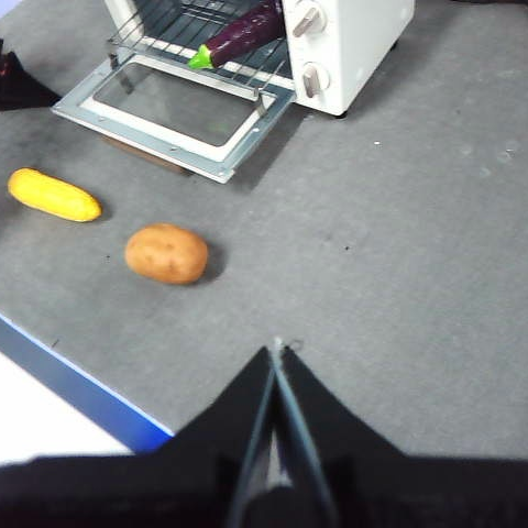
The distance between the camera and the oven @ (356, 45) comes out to 56.0 cm.
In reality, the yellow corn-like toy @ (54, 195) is 4.3 cm wide.
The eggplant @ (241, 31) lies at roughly 58.2 cm from the camera.
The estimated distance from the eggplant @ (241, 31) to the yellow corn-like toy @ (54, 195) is 29.4 cm.
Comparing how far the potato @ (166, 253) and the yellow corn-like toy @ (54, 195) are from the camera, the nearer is the potato.
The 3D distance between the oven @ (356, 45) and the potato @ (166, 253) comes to 31.5 cm.
